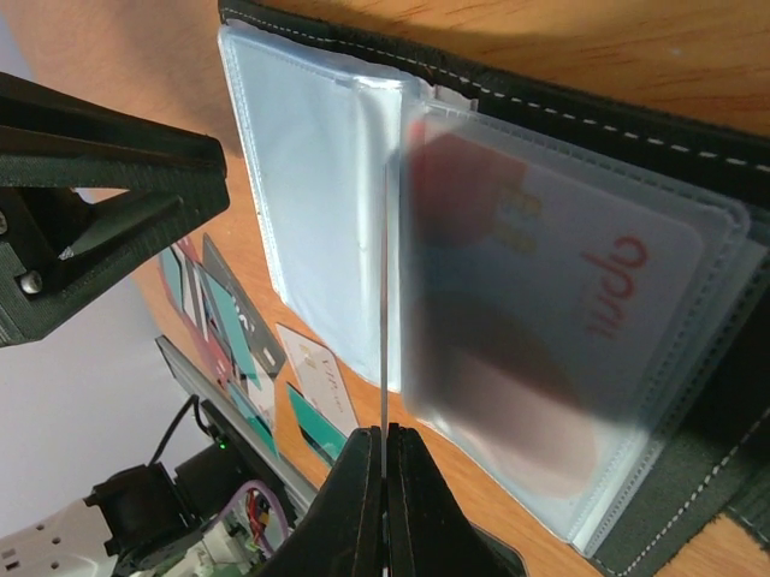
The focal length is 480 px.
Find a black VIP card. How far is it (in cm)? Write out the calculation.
Pixel: (268, 354)
Edges: (203, 253), (280, 371)
Size in pixels = sqrt((280 - 203)**2 + (371 - 253)**2) = 141 px
Actual size ~ 8.5 cm
Depth = focal length * actual size / size in pixels = 480 * 8.5 / 141 = 28.9 cm
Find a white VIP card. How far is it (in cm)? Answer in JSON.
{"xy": [314, 363], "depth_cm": 21.7}
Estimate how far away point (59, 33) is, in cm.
32.4
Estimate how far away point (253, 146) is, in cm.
14.0
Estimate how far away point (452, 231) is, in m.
0.094
